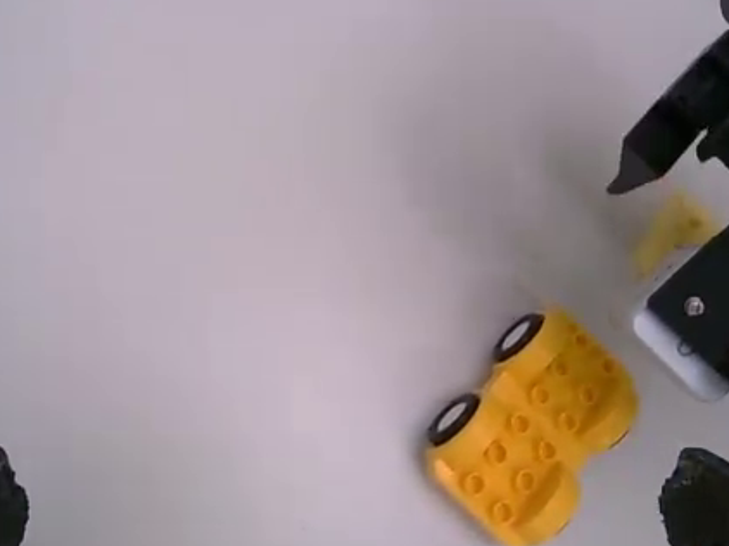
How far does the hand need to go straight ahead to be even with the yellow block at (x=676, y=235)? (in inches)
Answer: 9.0 in in the pointing direction.
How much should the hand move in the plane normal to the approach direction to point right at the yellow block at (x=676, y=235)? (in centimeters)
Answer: Go 16.6 cm to the right and 6.9 cm down.
